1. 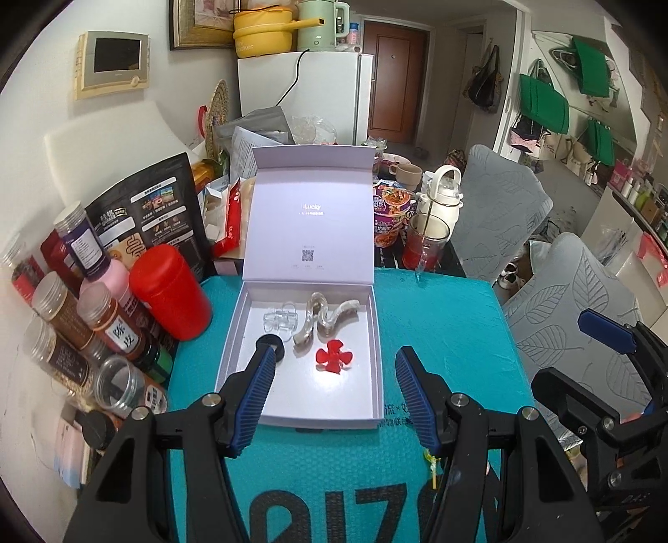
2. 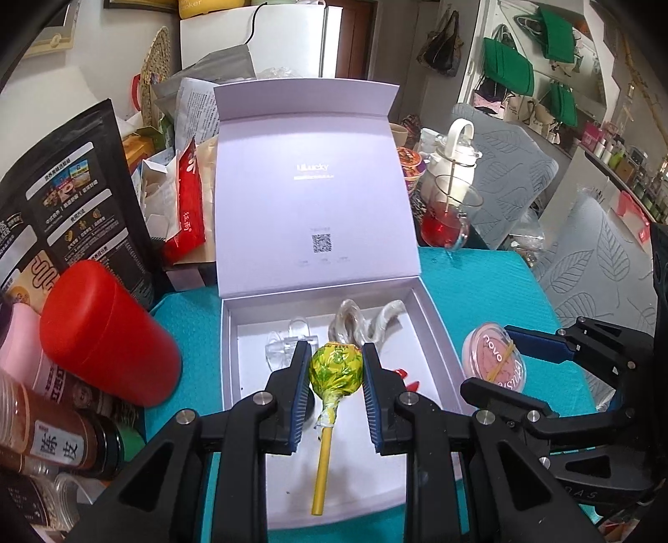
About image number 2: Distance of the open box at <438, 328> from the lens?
10.0 in
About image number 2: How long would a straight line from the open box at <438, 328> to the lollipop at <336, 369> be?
7.5 in
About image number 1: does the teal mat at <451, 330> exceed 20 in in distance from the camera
No
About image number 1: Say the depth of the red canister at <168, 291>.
12.6 in
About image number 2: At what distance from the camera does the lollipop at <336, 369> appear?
4.0 in
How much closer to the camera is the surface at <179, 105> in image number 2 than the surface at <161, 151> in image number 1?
5.4 in
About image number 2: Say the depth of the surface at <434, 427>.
2.5 in
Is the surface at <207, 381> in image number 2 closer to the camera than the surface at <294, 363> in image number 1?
Yes
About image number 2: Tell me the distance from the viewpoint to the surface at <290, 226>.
10.1 in
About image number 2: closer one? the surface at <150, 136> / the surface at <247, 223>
The surface at <247, 223>
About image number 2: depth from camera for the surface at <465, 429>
2.5 in
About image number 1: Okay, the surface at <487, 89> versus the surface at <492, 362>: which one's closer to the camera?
The surface at <492, 362>
